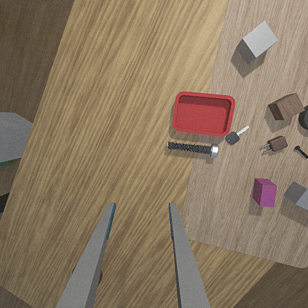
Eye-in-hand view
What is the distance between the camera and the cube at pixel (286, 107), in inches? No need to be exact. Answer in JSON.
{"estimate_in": 13}
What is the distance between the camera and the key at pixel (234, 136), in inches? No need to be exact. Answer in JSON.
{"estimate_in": 15}
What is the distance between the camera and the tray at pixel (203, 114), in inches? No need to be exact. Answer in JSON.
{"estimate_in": 15}
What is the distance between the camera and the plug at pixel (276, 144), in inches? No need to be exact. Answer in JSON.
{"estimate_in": 14}
